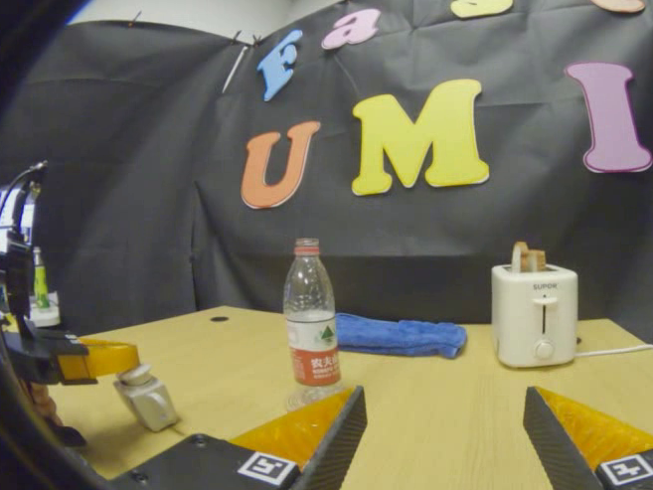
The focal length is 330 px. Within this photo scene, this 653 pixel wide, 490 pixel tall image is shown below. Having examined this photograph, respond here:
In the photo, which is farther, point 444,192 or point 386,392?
point 444,192

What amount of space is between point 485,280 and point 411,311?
202 millimetres

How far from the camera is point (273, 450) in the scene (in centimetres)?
9.1

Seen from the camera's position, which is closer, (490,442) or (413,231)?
(490,442)

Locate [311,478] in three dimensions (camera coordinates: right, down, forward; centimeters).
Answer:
(-1.4, 8.0, 7.5)

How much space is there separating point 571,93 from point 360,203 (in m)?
0.596

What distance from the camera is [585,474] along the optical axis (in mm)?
43

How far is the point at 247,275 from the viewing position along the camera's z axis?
3.557 ft

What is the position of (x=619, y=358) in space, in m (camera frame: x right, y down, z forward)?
(0.438, 0.214, 0.307)

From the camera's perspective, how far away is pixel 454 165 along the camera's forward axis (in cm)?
64.9

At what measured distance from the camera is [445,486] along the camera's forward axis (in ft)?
0.594

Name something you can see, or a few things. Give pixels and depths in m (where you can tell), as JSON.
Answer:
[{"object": "small pale teapot", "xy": [148, 399]}, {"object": "bottle", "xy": [310, 324], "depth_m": 0.367}]

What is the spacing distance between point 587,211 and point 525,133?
238 millimetres

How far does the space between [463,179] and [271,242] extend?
1.993 feet

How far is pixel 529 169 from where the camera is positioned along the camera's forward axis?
539 millimetres

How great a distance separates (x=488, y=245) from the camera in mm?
601

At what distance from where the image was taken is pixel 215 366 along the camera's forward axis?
0.536 meters

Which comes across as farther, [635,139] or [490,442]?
[635,139]
